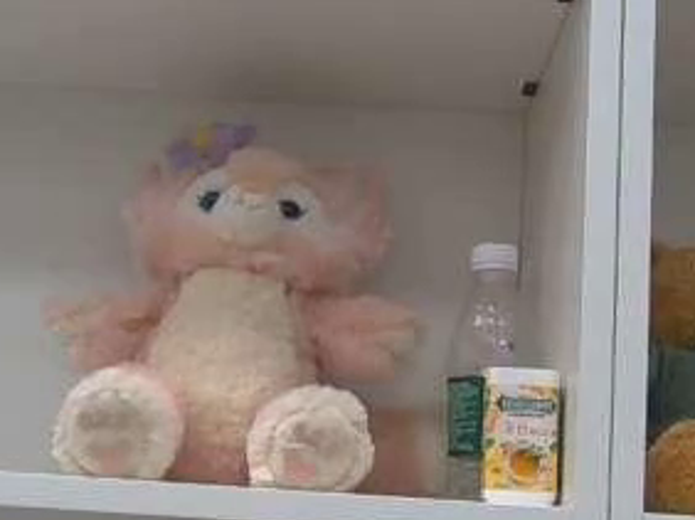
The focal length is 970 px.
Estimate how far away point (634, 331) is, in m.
0.534
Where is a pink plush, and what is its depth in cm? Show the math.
Position in the image: (210, 363)
Opposite edges: (105, 296), (415, 316)
Span in pixels = sqrt((415 - 105)^2 + (316 - 296)^2) = 311 px
Real span: about 20.8 cm
Depth = focal length * real span / span in pixels = 970 * 20.8 / 311 = 64.9 cm
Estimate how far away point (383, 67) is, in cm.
72.7
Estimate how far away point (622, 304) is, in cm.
53.6
